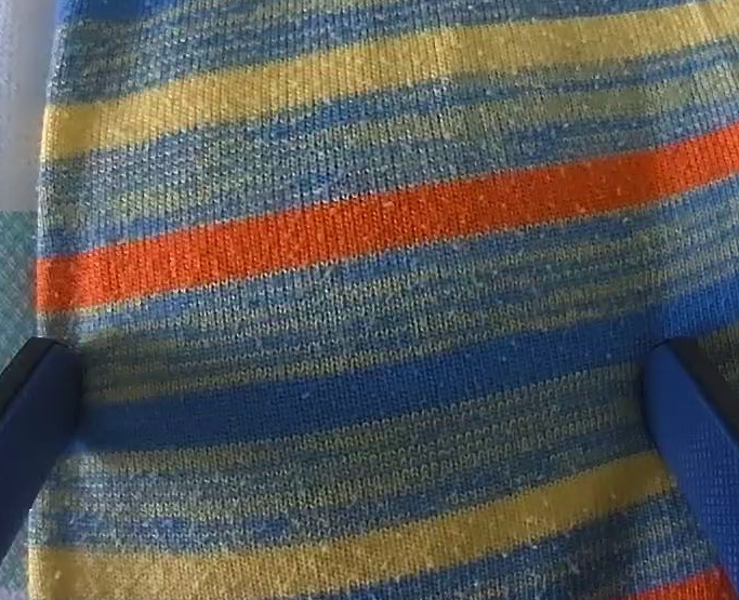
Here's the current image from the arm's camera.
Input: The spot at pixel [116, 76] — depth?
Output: 4.4 in
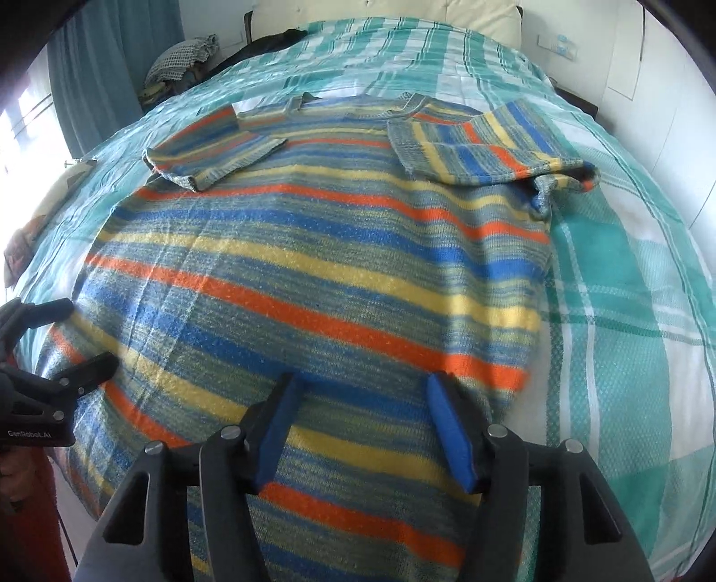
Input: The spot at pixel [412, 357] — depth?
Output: 4.5 in
